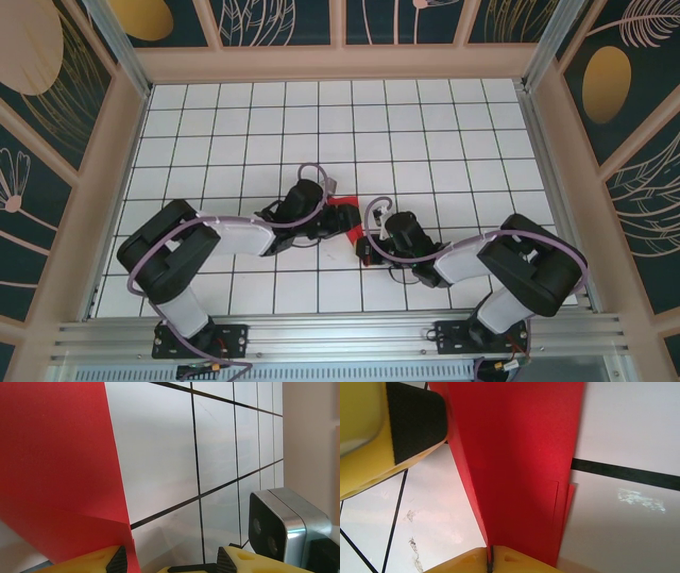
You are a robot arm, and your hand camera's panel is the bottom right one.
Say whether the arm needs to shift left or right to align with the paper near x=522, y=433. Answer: right
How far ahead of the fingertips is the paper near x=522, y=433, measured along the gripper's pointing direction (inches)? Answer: 0.9 inches
